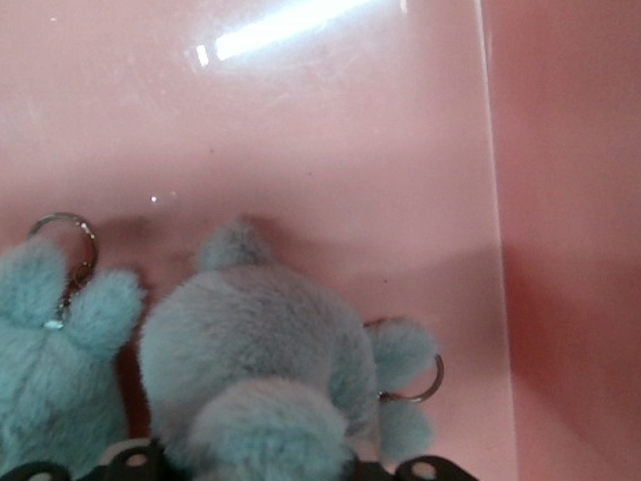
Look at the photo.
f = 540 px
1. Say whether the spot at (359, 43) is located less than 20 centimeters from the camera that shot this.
Yes.
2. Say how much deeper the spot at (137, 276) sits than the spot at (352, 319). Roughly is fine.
~4 centimeters.
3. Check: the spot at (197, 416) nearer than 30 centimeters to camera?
Yes.
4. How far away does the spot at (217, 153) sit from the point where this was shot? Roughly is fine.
~17 centimeters.
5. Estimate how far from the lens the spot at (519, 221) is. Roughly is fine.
~17 centimeters.
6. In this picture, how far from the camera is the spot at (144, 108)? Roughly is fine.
~17 centimeters.
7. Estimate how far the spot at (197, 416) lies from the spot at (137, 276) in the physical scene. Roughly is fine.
~9 centimeters.
